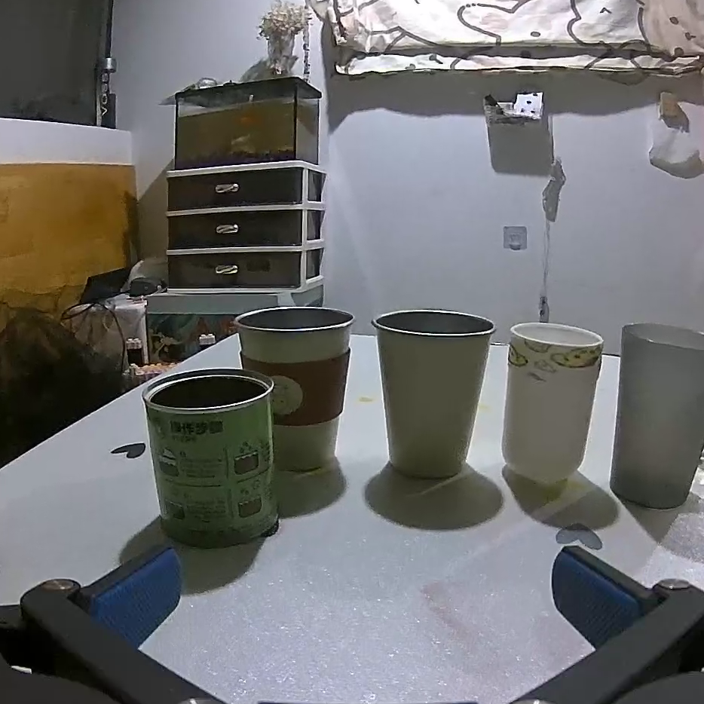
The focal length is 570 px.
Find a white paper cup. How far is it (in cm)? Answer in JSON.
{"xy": [554, 367], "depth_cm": 33.8}
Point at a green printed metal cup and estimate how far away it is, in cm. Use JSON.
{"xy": [210, 417], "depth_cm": 27.9}
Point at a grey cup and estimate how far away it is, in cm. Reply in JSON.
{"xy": [671, 370], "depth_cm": 30.6}
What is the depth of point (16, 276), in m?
1.00
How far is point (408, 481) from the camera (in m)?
0.39
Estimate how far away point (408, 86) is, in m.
1.17
